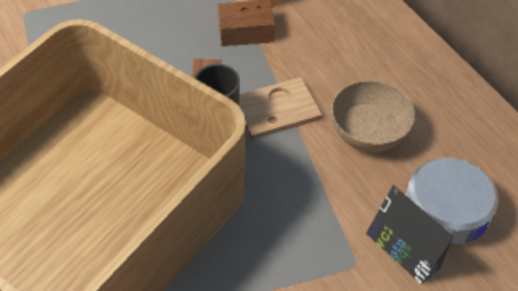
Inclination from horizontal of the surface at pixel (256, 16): 0°
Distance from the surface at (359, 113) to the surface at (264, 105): 10.4 cm
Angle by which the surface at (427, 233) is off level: 67°
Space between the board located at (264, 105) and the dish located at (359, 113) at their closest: 1.6 cm
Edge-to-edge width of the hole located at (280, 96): 2.6 cm
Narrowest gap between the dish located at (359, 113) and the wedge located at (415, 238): 6.8 cm
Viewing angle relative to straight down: 37°
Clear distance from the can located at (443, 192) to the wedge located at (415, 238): 1.4 cm
